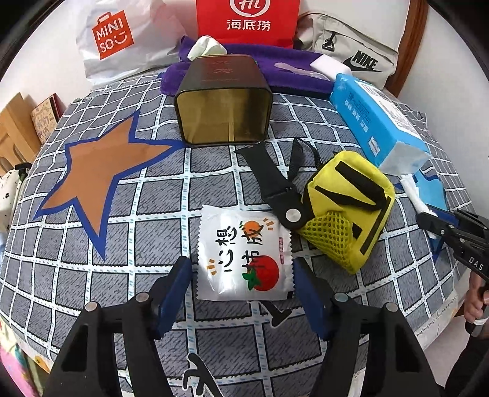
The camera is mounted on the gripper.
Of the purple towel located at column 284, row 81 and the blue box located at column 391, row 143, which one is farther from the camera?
the purple towel
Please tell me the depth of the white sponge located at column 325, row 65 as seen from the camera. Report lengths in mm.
about 267 millimeters
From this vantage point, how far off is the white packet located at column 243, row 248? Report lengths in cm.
about 11.9 centimeters
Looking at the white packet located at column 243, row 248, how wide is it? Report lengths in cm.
about 6.1 centimeters
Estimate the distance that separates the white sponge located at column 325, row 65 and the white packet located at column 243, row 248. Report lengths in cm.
about 39.3 centimeters
